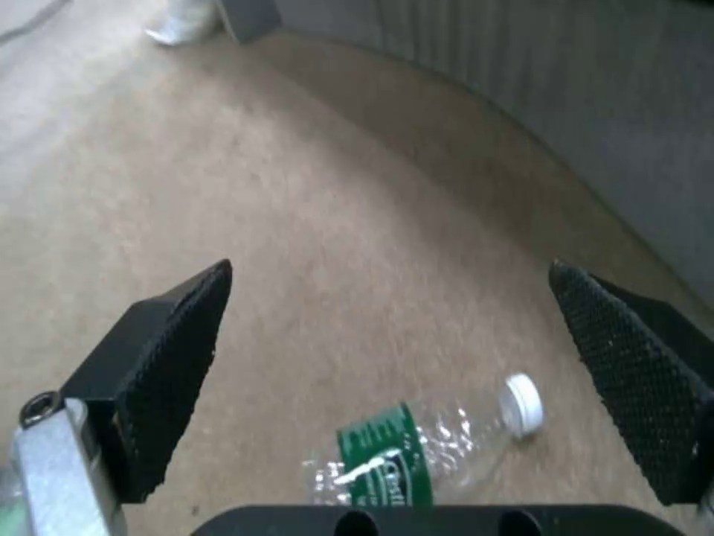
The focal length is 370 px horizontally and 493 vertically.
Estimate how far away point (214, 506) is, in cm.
30.6
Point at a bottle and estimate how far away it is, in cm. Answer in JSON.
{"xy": [422, 452], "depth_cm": 24.1}
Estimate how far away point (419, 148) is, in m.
0.457
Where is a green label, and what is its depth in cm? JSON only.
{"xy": [380, 449], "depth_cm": 24.3}
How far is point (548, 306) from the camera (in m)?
0.334
